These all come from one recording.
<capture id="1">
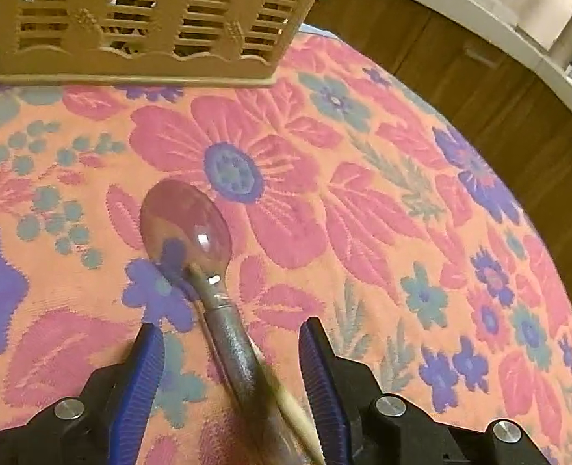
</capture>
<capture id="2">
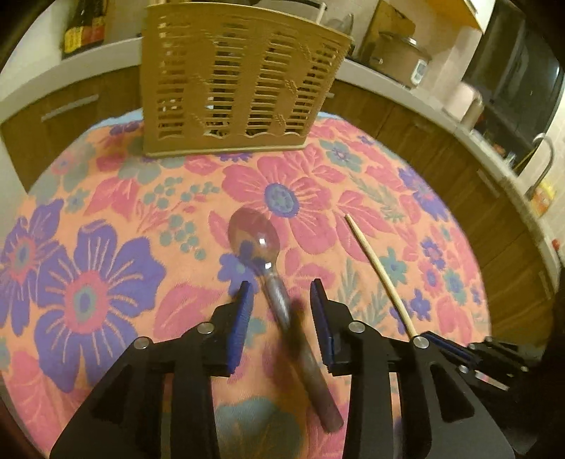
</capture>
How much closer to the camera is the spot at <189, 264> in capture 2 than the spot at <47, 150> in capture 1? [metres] 0.021 m
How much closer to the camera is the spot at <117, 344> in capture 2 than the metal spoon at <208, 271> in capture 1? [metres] 0.065 m
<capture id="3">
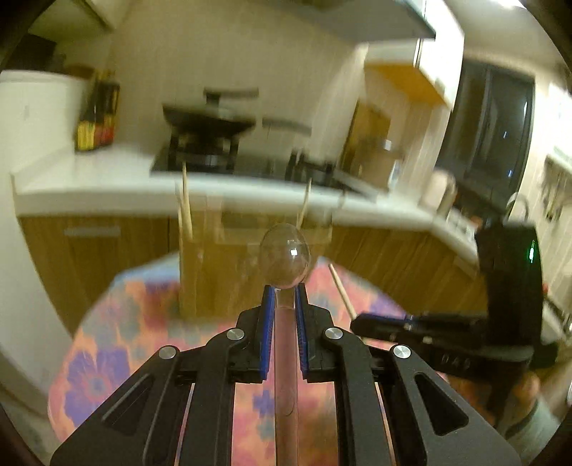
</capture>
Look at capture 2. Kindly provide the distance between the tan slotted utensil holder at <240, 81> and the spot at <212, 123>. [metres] About 0.048 m
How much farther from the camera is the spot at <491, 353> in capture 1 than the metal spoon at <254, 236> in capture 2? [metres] 0.046 m
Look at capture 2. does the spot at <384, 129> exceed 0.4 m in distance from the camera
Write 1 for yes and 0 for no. 1
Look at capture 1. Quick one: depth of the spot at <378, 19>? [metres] About 0.527 m
